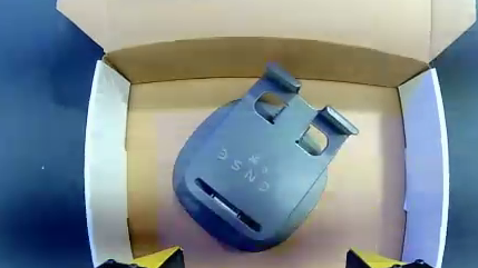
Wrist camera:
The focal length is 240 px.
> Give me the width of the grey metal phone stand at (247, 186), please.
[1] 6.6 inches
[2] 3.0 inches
[2]
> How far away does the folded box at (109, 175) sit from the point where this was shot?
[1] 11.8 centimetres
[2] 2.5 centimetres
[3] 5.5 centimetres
[1]
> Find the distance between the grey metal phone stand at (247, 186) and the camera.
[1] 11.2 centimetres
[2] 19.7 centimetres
[1]
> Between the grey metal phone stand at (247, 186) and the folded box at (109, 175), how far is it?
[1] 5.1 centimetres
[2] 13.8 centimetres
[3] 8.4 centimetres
[3]
